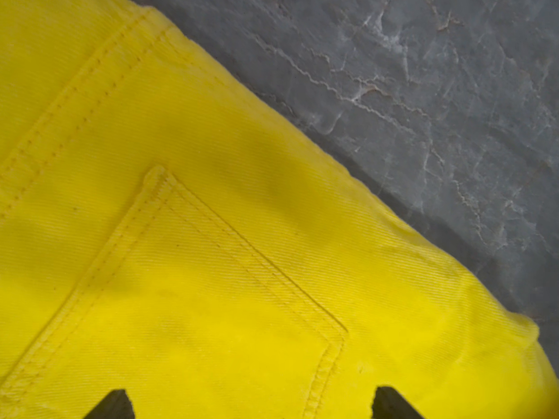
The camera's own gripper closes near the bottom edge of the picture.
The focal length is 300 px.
**How far ahead along the tool axis is the back pocket near (x=183, y=326) from the TCP in cm?**
4.3 centimeters

**In the left-right direction, how far is the back pocket near (x=183, y=326) from the fingers in cm?**
left by 2.7 centimeters

